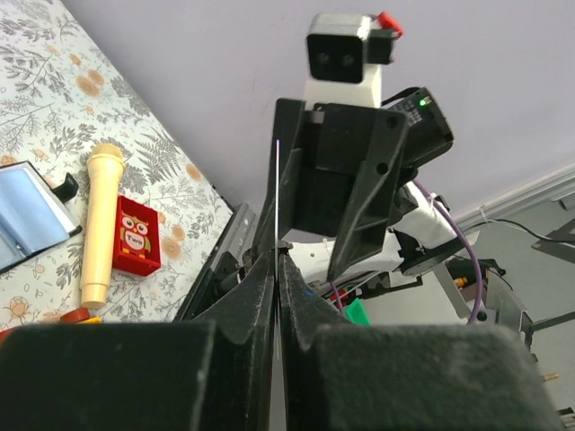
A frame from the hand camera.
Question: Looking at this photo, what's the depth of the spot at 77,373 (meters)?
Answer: around 0.031 meters

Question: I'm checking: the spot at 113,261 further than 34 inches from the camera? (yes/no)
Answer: no

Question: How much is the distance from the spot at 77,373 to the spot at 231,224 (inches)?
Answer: around 28.4 inches

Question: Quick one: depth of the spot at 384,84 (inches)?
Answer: around 26.3 inches

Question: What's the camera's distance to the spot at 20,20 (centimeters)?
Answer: around 52.5 centimeters

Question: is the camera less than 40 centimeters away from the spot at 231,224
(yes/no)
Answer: no

